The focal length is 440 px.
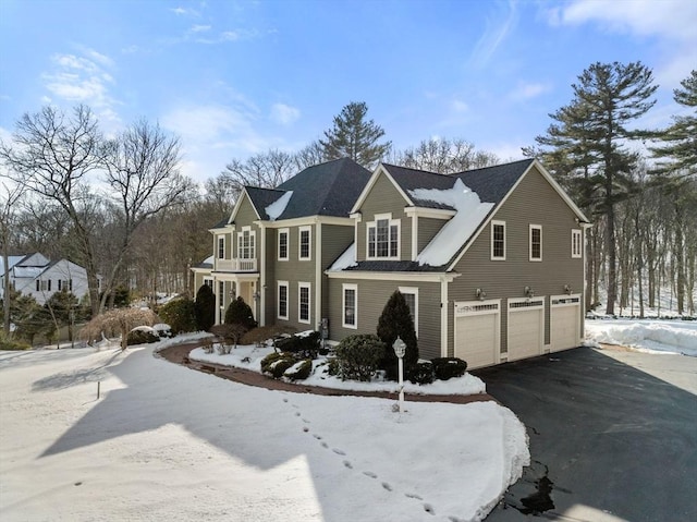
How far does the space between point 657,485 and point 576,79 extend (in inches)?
1222

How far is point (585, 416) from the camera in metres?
10.9

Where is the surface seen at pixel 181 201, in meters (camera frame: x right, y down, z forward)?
(-12.33, -4.42, 32.44)

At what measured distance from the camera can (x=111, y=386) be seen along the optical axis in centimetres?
1361

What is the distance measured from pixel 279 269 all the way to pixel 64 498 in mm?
16560

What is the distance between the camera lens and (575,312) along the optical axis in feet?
65.2

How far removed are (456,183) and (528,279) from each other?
507cm

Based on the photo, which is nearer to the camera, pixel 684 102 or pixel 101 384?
pixel 101 384

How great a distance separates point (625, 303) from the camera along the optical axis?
122ft

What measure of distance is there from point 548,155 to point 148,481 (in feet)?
109

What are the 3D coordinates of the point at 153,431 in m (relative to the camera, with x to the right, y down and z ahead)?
(-4.15, 3.61, 9.34)

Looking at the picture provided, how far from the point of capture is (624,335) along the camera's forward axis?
21219 millimetres

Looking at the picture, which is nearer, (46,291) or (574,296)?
(574,296)

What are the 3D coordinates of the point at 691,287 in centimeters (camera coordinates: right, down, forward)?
(2673, 204, 3431)

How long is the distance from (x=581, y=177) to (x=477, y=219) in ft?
67.2

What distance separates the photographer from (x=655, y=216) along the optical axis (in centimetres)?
3544

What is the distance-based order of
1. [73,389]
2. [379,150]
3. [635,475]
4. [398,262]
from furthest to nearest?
[379,150] > [398,262] > [73,389] > [635,475]

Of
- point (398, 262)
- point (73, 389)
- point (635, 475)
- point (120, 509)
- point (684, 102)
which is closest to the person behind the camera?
point (120, 509)

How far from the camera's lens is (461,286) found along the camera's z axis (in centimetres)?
1509

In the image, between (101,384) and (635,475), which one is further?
(101,384)

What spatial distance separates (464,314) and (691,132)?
75.3 feet

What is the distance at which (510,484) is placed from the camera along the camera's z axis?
293 inches

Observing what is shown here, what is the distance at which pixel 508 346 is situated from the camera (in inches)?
658
